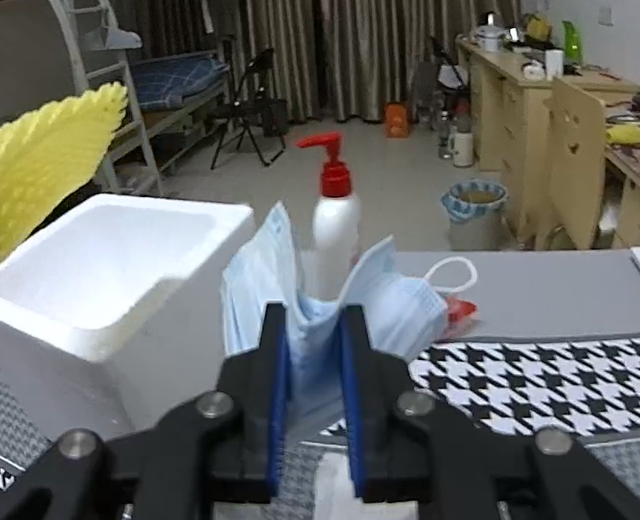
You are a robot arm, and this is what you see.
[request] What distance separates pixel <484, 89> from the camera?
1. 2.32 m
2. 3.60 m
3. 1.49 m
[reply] 1
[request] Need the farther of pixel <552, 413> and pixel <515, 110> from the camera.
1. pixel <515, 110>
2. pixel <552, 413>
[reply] 1
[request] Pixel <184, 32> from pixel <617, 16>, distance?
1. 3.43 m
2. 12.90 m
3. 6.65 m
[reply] 1
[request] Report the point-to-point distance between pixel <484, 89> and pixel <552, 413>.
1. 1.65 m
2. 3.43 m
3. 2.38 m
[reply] 3
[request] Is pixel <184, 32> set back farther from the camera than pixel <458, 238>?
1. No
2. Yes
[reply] 2
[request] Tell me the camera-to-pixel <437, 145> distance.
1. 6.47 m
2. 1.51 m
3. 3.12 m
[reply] 3
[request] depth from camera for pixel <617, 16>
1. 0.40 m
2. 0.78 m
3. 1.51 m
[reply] 3
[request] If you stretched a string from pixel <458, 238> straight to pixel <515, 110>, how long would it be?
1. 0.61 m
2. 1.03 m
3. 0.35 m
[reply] 1
